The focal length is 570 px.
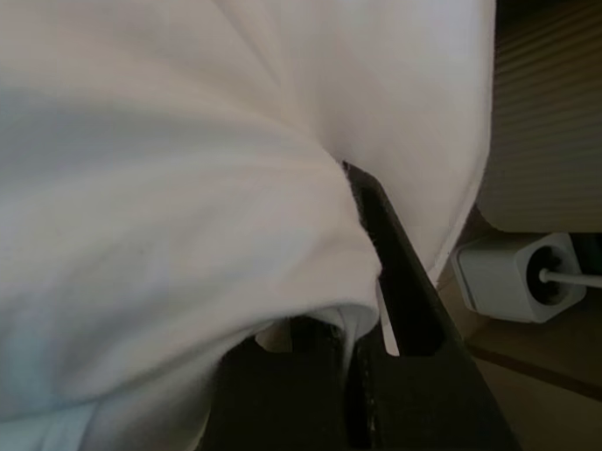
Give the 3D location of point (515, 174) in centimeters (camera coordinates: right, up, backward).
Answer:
(25.5, 6.1, -67.5)

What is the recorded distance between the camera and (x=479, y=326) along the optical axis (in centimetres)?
86.6

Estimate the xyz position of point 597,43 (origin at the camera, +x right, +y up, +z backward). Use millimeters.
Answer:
(261, 161, -497)

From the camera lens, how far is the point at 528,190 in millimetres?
675

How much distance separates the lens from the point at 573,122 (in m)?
0.566

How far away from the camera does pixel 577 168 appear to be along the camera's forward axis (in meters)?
0.594

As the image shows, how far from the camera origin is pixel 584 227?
640mm

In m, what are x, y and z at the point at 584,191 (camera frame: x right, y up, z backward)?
(0.301, 0.036, -0.606)

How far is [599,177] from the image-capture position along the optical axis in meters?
0.577

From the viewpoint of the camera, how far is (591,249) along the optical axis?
790mm

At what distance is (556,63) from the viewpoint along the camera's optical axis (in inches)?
21.56

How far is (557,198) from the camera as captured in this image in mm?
646
